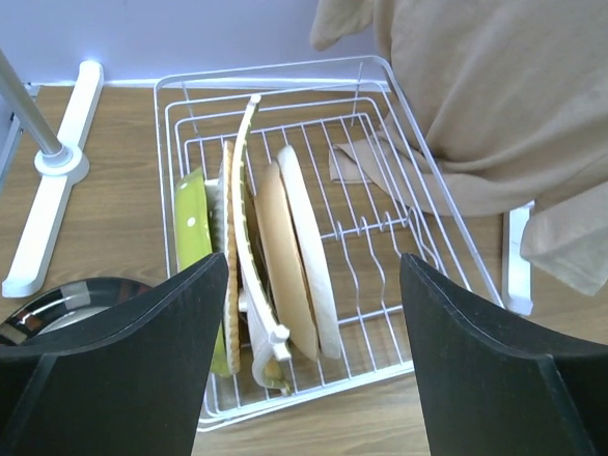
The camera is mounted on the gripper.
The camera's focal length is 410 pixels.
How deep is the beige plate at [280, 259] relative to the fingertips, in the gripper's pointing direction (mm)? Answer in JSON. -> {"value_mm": 96}
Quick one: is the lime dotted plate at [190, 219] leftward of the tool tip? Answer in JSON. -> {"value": true}
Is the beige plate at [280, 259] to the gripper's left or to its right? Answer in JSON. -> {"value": "left"}
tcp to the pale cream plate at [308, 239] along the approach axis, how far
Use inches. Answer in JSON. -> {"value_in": 3.9}
